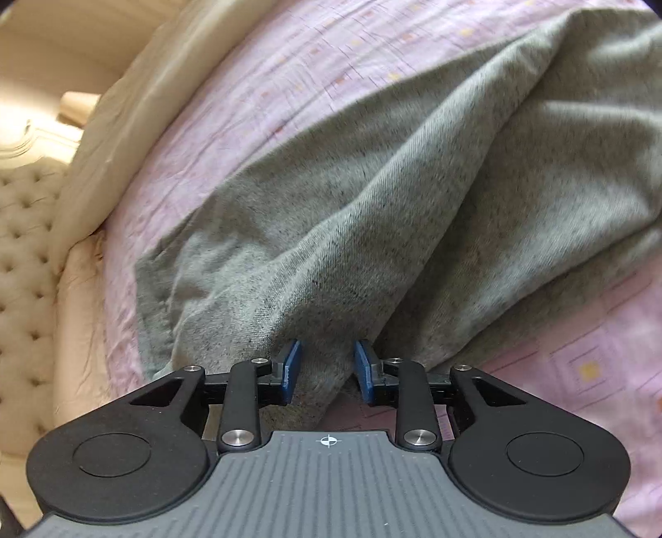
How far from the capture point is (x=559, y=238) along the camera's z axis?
0.122 meters

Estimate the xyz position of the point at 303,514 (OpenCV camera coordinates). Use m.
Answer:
(-0.004, 0.038, 0.039)

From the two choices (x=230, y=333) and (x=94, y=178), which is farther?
(x=94, y=178)

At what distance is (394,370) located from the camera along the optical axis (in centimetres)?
9.6

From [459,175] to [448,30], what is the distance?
0.572 ft

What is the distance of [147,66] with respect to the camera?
2.190ft

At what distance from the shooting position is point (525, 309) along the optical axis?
13.4 cm

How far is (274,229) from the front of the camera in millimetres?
241

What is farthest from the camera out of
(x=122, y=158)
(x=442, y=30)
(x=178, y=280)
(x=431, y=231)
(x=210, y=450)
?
(x=122, y=158)

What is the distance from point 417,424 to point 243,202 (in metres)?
0.246

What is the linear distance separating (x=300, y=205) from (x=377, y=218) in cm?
11.2

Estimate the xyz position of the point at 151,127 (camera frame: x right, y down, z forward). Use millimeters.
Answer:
(-381, -320, 518)

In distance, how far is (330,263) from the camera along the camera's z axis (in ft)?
0.448

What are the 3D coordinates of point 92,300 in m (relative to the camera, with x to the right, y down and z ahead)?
(-0.613, 0.059, 0.618)

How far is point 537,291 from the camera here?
0.131 metres

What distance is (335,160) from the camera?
219mm

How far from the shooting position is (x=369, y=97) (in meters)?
0.200

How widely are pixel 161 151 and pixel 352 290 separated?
22.73 inches

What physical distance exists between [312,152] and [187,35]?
62.8 centimetres

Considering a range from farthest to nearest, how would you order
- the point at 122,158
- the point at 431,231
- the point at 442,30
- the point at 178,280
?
the point at 122,158 > the point at 178,280 > the point at 442,30 > the point at 431,231

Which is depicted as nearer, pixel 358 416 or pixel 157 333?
pixel 358 416

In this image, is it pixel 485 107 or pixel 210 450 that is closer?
pixel 210 450

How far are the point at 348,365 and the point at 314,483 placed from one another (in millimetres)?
97
